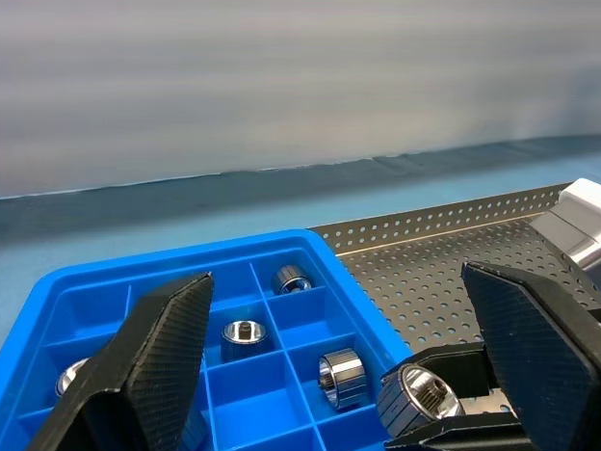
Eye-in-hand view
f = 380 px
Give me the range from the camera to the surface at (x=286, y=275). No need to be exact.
34 cm.

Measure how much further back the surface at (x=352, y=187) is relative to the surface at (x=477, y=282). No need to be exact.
53 cm.

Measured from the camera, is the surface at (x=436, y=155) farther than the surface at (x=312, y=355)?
Yes.

